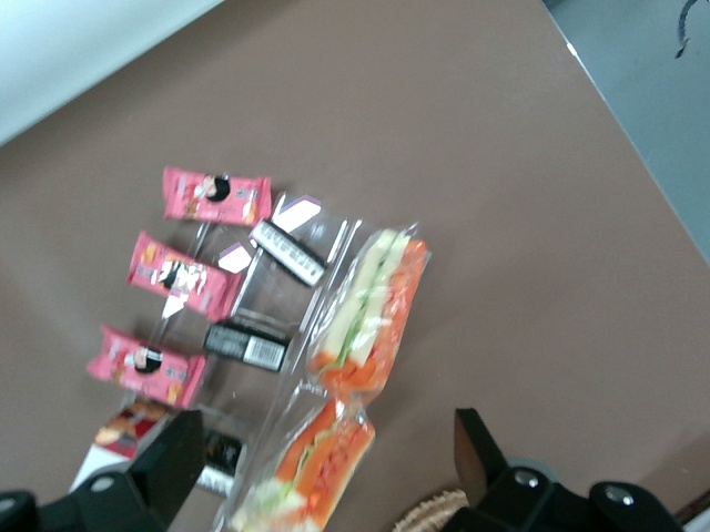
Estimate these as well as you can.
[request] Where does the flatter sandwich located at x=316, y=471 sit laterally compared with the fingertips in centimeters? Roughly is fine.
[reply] About 2 cm to the left, I think.
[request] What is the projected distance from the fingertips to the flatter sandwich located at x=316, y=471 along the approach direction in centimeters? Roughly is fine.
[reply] I'd say 12 cm.
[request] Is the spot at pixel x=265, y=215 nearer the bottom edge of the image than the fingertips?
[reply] No.
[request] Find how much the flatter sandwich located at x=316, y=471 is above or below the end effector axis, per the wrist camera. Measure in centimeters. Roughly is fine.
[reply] I'd say 10 cm down.
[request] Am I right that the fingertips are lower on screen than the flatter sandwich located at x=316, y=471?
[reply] No.
